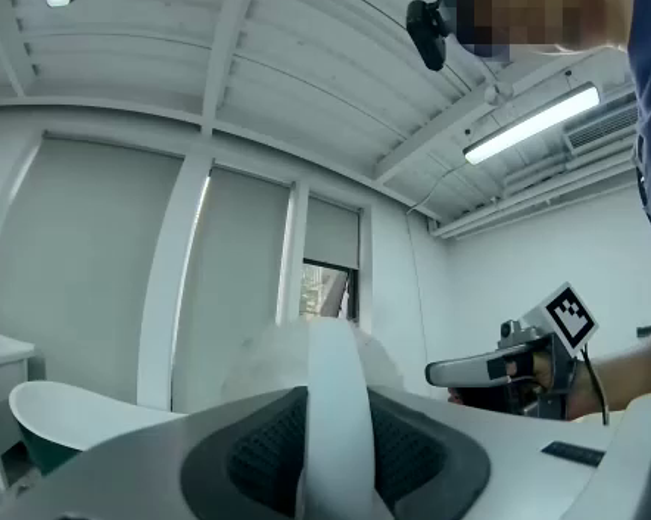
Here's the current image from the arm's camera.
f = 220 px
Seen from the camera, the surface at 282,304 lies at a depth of 179 centimeters.
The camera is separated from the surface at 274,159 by 201 centimeters.
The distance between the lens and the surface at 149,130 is 146 centimeters.
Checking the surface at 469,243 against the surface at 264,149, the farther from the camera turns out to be the surface at 469,243.
